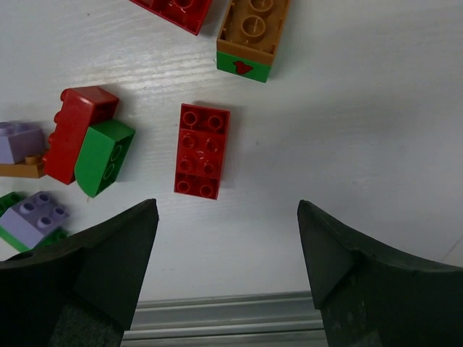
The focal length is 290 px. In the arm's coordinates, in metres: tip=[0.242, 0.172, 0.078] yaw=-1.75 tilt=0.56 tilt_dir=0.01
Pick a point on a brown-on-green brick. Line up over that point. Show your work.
Brown-on-green brick: pixel (249, 32)
Where the gripper would land: (241, 168)
Offset right in the image ≈ 0.008 m
Offset up in the image ≈ 0.088 m
Image right, in the arm's axes = (cos(yaw), sin(yaw)) = (cos(-1.75), sin(-1.75)) = (-0.178, -0.984)
Image up, in the arm's axes = (-sin(yaw), cos(yaw)) = (0.984, -0.178)
Move = offset right × image right + offset up × image up = 0.008 × (-0.178, -0.984) + 0.088 × (0.984, -0.178) = (0.085, -0.024) m
Target = tip + move = (0.242, 0.172) + (0.085, -0.024) = (0.327, 0.148) m
Length of the move = √(0.085² + (-0.024)²) = 0.088 m
Lined up before moving (within 0.02 m)? 0.088 ≥ 0.02, so no
